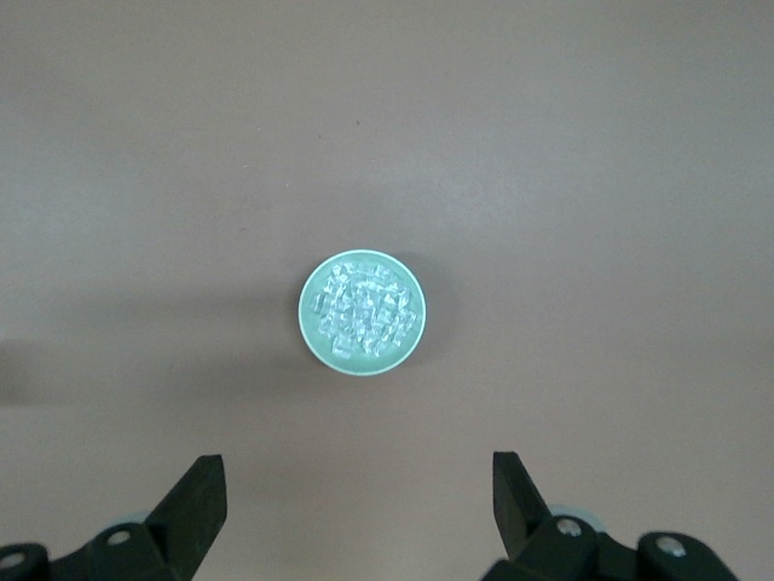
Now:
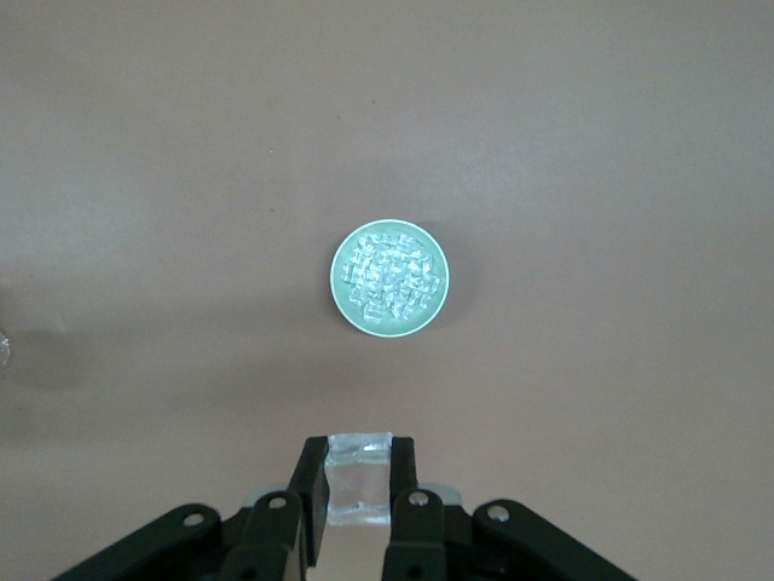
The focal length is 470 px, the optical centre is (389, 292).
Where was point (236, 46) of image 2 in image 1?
[215, 52]
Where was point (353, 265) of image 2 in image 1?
[325, 295]
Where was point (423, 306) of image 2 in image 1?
[397, 343]
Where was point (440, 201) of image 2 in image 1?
[422, 232]
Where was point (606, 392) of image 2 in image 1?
[583, 443]
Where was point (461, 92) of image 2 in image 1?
[451, 120]
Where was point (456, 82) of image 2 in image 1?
[447, 109]
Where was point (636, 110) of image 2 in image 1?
[632, 152]
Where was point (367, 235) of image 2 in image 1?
[341, 264]
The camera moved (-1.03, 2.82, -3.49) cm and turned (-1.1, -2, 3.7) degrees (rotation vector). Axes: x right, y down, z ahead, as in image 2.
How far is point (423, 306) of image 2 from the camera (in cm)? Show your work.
In image 1: (397, 343)
Lens distortion: small
Corrected for the turn = (397, 343) rotated by (1.1, 2, -3.7) degrees = (416, 333)
Parallax in y = 333 - 306 = 27 px
Pixels from centre = 333 - 292 = 41 px
Depth = (focal length * move down - pixels from centre * move ahead) / parallax = (470 * 2.82 - 41 * (-3.49)) / 27 = (1325.4 - (-143.09)) / 27 = 1468.49 / 27 = 54.4 cm
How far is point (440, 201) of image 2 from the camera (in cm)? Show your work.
In image 1: (422, 232)
Lens distortion: small
Corrected for the turn = (422, 232) rotated by (1.1, 2, -3.7) degrees = (434, 220)
Parallax in y = 220 - 201 = 19 px
Pixels from centre = 220 - 292 = -72 px
Depth = (focal length * move down - pixels from centre * move ahead) / parallax = (470 * 2.82 - (-72) * (-3.49)) / 19 = (1325.4 - 251.28) / 19 = 1074.12 / 19 = 56.5 cm
